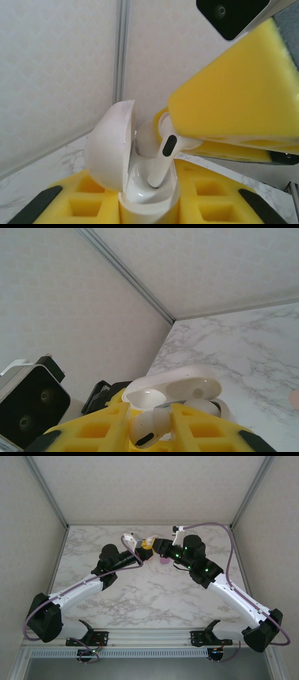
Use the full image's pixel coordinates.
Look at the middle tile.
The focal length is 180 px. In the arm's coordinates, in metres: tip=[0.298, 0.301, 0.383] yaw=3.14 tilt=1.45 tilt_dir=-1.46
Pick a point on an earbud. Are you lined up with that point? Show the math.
Earbud: pixel (144, 426)
Where the gripper would land if it went straight down: (150, 411)
Error right in the picture ≈ -0.001 m
Error up in the picture ≈ -0.009 m
Picture right, in the arm's axes = (cos(yaw), sin(yaw)) = (cos(3.14), sin(3.14)) = (-1.000, 0.002)
Picture up, in the arm's axes = (-sin(yaw), cos(yaw)) = (-0.002, -1.000)
Move = error right × picture right + error up × picture up = -0.001 × (-1.000, 0.002) + (-0.009) × (-0.002, -1.000) = (0.001, 0.009) m
New position = tip + move = (0.298, 0.301) + (0.001, 0.009) = (0.299, 0.310) m
Length of the move = √(0.001² + 0.009²) = 0.009 m
Lined up (within 0.02 m)? 0.009 < 0.02, so yes
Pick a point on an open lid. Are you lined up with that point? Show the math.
Open lid: pixel (177, 387)
Where the gripper would land if it went straight down: (150, 411)
Error right in the picture ≈ 0.015 m
Error up in the picture ≈ 0.010 m
Picture right, in the arm's axes = (cos(yaw), sin(yaw)) = (cos(3.14), sin(3.14)) = (-1.000, 0.002)
Picture up, in the arm's axes = (-sin(yaw), cos(yaw)) = (-0.002, -1.000)
Move = error right × picture right + error up × picture up = 0.015 × (-1.000, 0.002) + 0.010 × (-0.002, -1.000) = (-0.015, -0.010) m
New position = tip + move = (0.298, 0.301) + (-0.015, -0.010) = (0.283, 0.291) m
Length of the move = √((-0.015)² + (-0.010)²) = 0.018 m
Lined up (within 0.02 m)? 0.018 < 0.02, so yes
